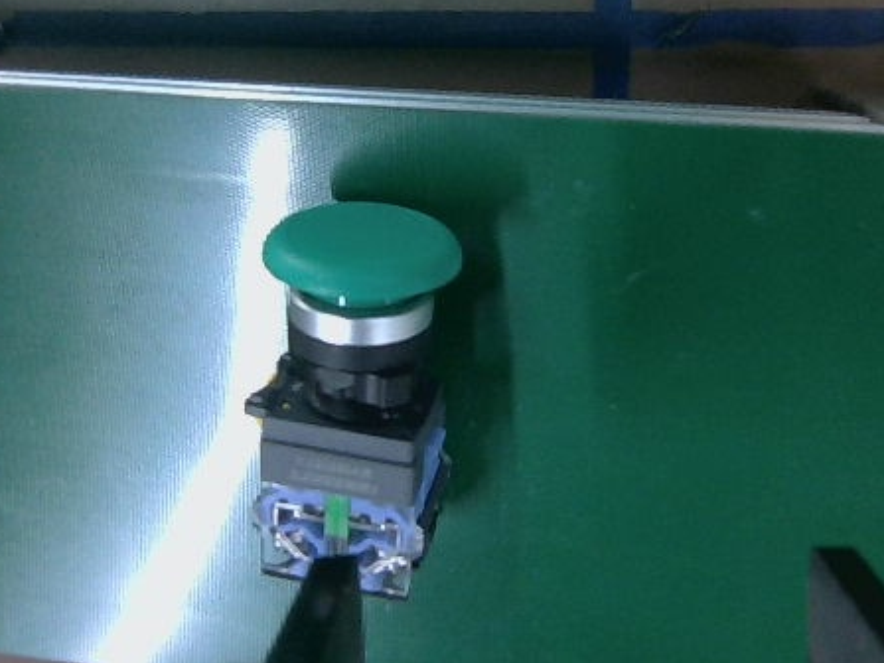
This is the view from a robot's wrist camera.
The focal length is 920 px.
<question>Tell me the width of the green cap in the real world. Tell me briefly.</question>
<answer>0.037 m</answer>
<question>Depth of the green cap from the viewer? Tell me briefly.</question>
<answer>Depth: 0.172 m.</answer>
